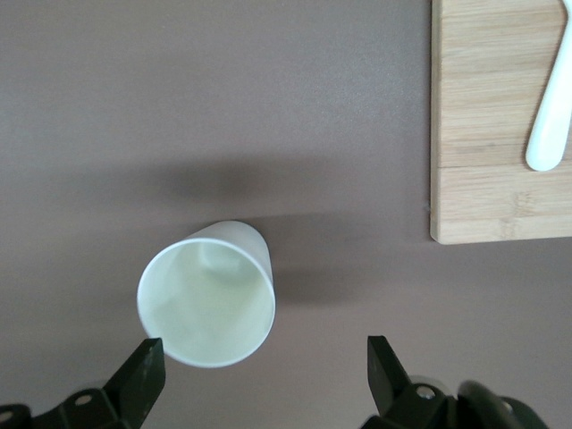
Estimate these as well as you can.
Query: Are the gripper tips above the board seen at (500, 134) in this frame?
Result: no
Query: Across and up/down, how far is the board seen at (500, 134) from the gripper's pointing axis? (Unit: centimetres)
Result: 15.2 right; 10.6 up
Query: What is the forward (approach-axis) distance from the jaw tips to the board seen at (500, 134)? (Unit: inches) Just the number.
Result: 2.9
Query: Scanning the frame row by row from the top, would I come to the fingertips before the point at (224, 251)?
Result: no
